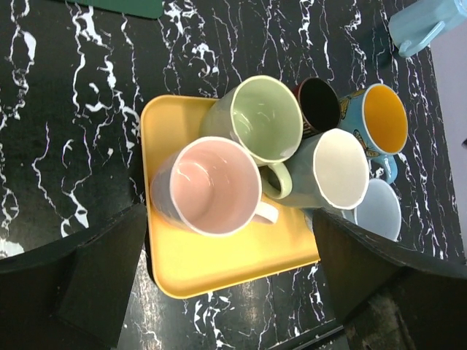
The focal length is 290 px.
Looking through the back of a transparency of this image, is the butterfly mug @ (373,116) on the right or left of the pink mug @ (206,187)? left
For the butterfly mug @ (373,116) to be deleted by the crop, which half of the frame should be trimmed off, right or left? right
Which is nearer to bumping into the top border of the picture: the pink mug @ (206,187) or the butterfly mug @ (373,116)? the butterfly mug
